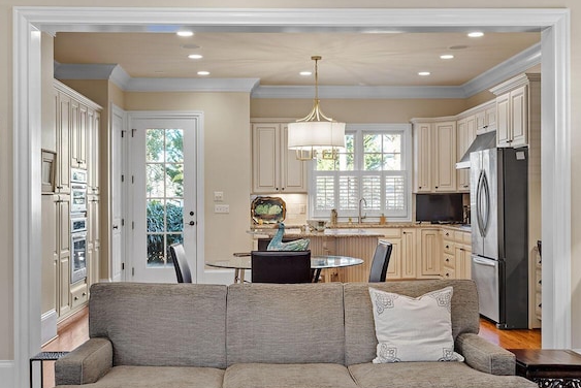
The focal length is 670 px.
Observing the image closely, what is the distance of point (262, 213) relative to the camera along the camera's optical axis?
29.8 feet

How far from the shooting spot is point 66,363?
2.89 meters

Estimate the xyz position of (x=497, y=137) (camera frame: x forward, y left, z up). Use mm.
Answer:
(6745, -2097, 569)

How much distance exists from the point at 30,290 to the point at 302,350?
179cm

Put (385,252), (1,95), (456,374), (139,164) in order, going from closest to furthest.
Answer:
(456,374)
(1,95)
(385,252)
(139,164)

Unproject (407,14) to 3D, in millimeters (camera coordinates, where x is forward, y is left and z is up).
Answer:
(4139, -722, 1108)

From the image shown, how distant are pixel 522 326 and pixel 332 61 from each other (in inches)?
134

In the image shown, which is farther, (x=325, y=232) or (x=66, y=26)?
(x=325, y=232)

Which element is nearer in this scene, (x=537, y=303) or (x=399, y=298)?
(x=399, y=298)

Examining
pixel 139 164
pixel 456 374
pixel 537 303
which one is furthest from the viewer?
pixel 139 164

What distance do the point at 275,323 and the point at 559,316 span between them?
1.96 metres

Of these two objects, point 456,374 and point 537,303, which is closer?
point 456,374

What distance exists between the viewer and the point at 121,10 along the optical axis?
4.08m

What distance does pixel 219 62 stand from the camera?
291 inches

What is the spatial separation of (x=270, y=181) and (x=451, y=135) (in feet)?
8.18

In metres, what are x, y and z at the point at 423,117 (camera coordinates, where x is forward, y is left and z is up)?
(9.19, -1.83, 1.06)

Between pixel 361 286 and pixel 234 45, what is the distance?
3746mm

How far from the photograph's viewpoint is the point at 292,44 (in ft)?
21.4

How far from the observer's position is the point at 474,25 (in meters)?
4.14

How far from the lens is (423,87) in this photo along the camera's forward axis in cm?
911

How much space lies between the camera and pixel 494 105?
290 inches

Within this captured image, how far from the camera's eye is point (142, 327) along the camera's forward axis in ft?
10.9

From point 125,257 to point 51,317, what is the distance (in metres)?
2.78
